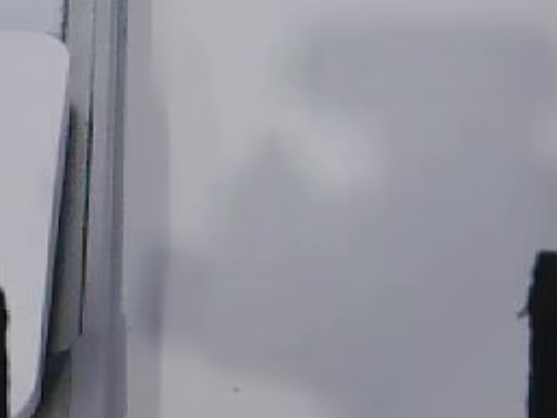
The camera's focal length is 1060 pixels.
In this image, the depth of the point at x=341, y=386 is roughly 308mm.
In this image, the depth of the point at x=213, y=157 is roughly 345mm.
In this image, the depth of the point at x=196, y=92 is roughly 357mm.
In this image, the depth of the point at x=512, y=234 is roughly 334mm.
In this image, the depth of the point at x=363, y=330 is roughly 316mm.
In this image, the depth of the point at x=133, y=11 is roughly 375mm.
